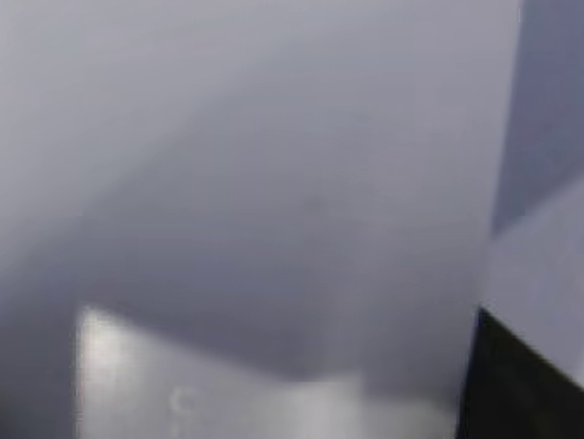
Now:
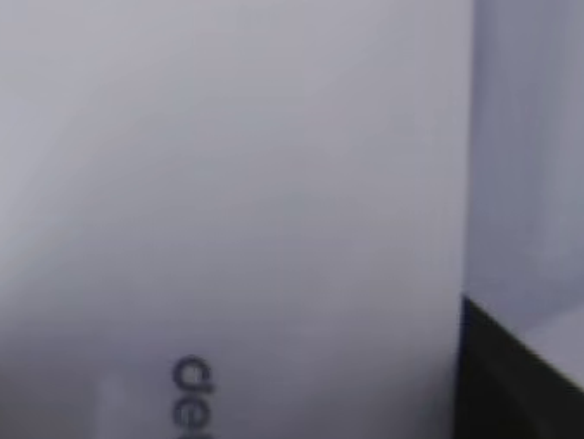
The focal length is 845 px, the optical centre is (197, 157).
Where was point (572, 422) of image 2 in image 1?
on the gripper
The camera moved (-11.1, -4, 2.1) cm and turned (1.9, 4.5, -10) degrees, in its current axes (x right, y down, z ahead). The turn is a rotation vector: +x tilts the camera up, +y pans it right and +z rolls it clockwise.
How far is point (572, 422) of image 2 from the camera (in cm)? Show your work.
Same point in image 1: it moves with the camera, so can't triangulate
Depth by eye ≈ 8.2 cm
